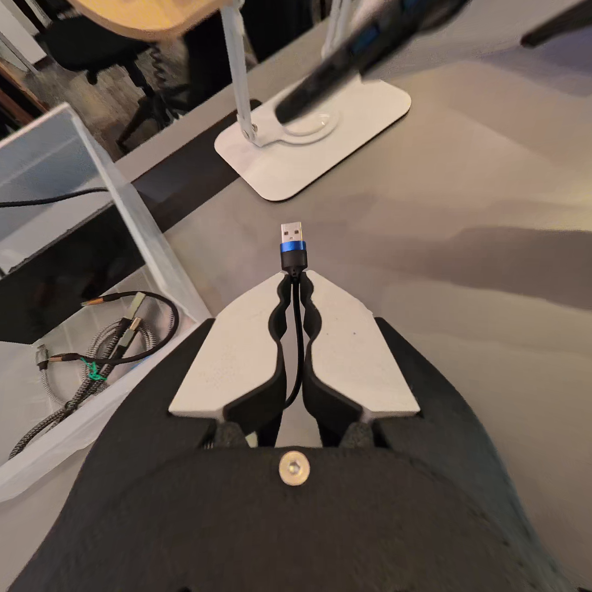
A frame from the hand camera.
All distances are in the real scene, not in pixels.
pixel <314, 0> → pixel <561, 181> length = 257.7cm
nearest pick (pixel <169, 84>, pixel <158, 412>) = pixel <158, 412>
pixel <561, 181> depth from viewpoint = 23.5cm
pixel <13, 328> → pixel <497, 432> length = 43.6cm
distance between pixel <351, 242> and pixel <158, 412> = 22.7cm
